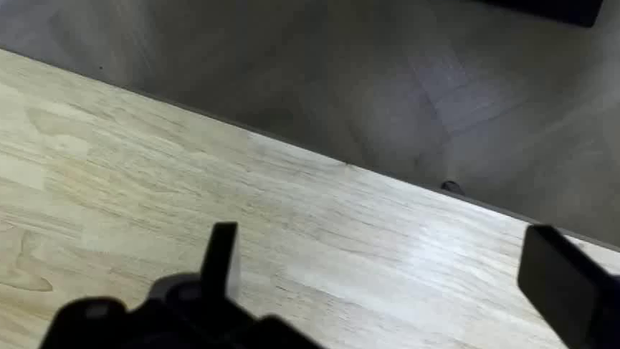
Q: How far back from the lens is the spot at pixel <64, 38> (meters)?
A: approx. 1.296 meters
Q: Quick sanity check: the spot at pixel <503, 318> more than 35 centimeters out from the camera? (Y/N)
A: Y
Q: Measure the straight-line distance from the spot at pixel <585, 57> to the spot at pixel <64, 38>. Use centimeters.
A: approx. 120.6 centimeters
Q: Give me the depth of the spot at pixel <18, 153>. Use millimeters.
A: approx. 567 millimeters
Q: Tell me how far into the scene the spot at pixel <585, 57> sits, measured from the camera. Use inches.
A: approx. 44.6 inches
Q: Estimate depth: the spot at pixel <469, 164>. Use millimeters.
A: approx. 1206 millimeters
